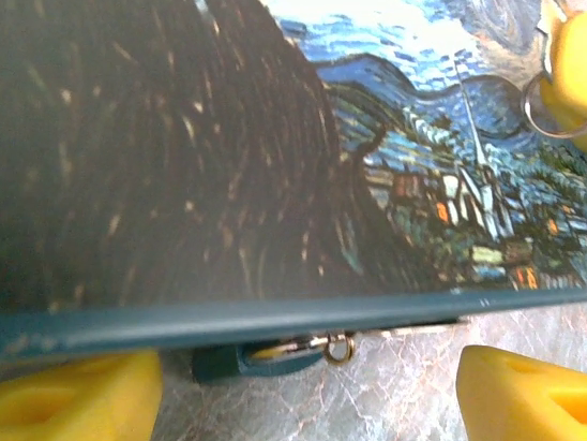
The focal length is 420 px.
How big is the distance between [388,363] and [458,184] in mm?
98

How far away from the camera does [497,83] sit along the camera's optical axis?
0.086 metres

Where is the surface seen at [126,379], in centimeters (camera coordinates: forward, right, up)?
(8.0, -3.1, -3.0)

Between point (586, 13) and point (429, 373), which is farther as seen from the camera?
point (429, 373)

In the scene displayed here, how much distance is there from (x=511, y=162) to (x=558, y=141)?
0.028 m

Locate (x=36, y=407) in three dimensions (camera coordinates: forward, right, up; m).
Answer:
(0.075, -0.045, -0.032)

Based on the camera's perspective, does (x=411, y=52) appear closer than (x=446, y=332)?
Yes

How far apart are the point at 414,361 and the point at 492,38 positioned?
0.111m

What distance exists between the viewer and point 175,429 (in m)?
0.103

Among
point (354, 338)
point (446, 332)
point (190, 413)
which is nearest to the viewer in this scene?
point (190, 413)

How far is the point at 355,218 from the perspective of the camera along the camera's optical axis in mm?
51

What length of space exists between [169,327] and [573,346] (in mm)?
253

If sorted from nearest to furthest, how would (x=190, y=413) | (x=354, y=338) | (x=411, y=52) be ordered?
(x=411, y=52) < (x=190, y=413) < (x=354, y=338)

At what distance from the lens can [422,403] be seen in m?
0.150

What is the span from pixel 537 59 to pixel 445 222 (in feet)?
0.233

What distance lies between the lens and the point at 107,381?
0.075 m

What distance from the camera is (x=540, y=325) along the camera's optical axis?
0.210 meters

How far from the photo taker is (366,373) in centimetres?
14.0

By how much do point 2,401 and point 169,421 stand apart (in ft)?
0.137

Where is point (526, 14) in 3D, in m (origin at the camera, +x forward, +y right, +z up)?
(0.108, 0.062, 0.055)

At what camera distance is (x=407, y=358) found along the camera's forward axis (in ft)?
0.500

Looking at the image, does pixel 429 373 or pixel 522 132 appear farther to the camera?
pixel 429 373

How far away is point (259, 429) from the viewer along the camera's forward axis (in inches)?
4.52
